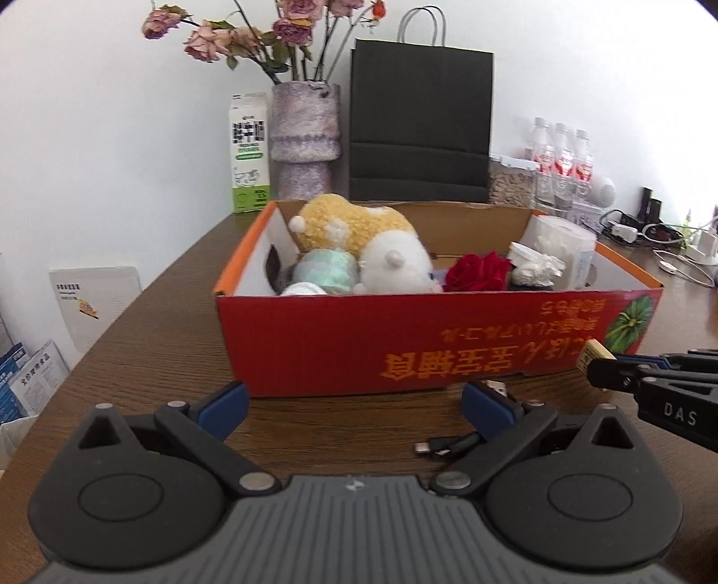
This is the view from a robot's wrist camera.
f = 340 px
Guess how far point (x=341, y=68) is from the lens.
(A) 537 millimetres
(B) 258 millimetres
(A) 537 millimetres
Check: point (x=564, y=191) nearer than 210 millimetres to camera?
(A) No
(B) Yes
(A) No
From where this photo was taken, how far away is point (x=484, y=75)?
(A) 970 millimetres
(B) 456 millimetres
(B) 456 millimetres
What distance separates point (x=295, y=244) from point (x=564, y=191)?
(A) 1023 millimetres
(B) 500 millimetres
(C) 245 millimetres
(B) 500 millimetres
